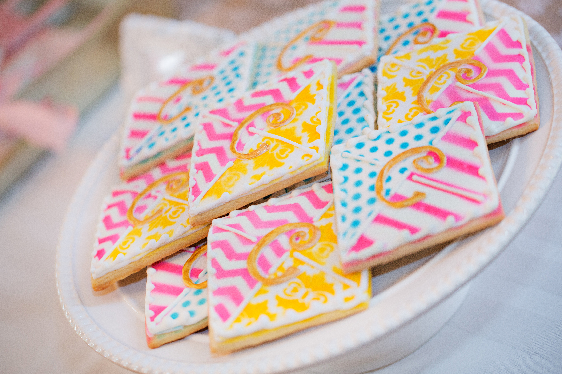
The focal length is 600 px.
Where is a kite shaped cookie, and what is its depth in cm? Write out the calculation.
Pixel: (413, 187)
Edges: (339, 231), (485, 143)
Apparent size = √((485 - 339)² + (231 - 143)²) = 170 px
True size ≈ 6.3 cm
Depth = focal length × true size / apparent size = 600 × 6.3 / 170 = 22.2 cm
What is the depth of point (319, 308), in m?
0.217
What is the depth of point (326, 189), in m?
0.249
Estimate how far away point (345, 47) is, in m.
0.294
